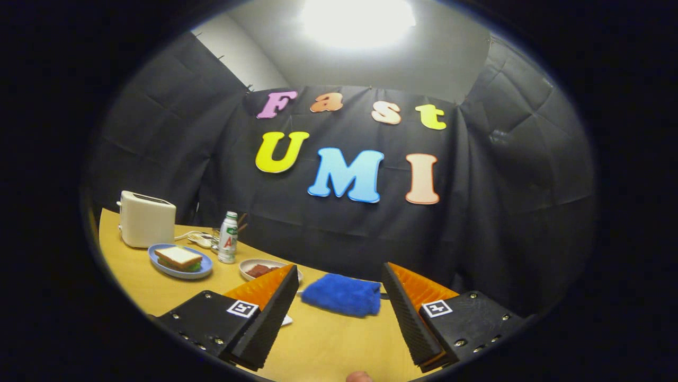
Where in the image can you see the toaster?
(146,219)

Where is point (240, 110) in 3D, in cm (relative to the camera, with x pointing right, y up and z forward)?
(-87.5, 80.2, 106.9)

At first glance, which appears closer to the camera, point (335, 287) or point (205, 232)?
point (335, 287)

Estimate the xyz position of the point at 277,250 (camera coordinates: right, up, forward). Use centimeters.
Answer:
(-34.0, -33.6, 78.6)

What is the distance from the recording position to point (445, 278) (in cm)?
65.0

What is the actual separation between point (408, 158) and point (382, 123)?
29.3cm

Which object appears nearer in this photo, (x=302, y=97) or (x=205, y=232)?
(x=205, y=232)

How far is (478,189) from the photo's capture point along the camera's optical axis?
66.5cm

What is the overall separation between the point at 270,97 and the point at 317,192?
41.25 inches

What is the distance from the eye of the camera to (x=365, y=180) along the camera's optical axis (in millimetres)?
825

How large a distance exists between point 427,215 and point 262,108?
1.42m

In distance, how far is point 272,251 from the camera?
0.79 m

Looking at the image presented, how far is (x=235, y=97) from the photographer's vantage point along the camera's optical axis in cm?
99.4

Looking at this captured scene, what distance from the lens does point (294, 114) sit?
3.337 ft

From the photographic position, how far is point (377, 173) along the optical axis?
2.713ft

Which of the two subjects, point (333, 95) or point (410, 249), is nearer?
point (410, 249)

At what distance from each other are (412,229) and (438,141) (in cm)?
58.7

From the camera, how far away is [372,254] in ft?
2.41
